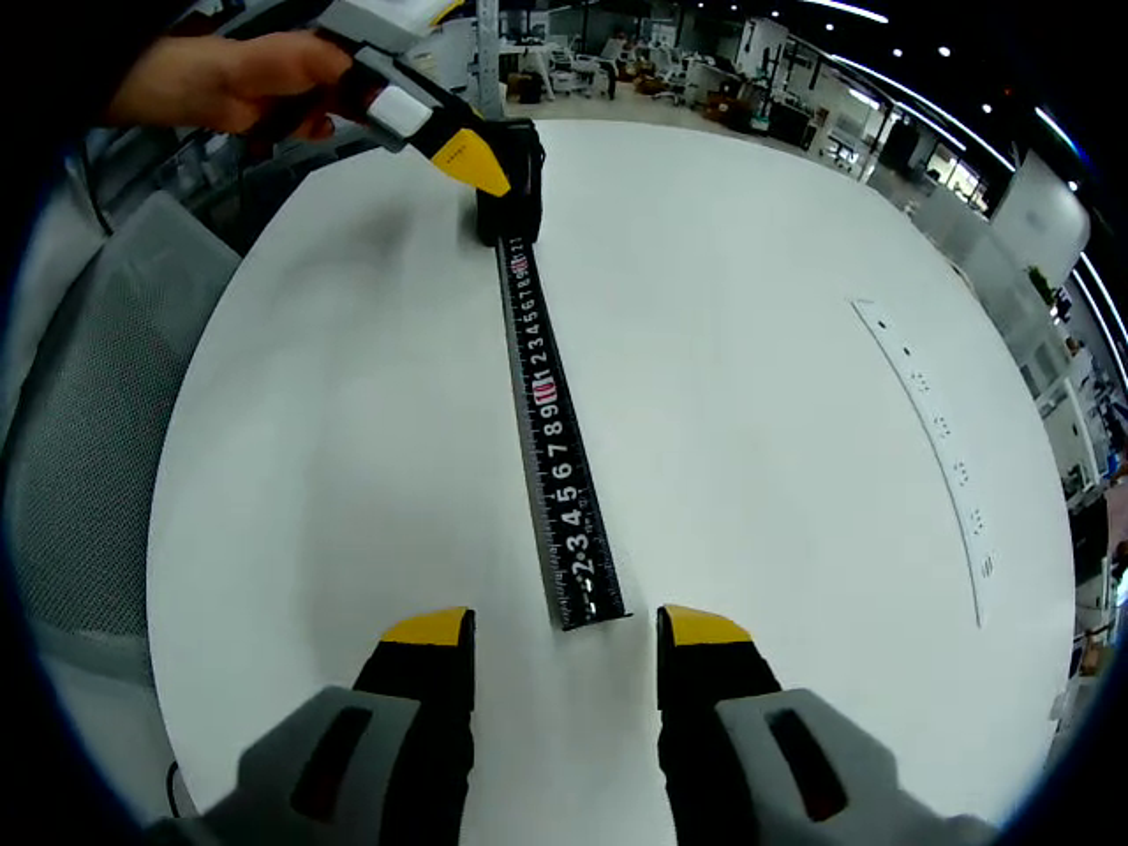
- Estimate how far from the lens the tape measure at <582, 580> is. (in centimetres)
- Around 12.7 cm.
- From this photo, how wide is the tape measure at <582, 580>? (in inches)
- Around 1.0 in across.
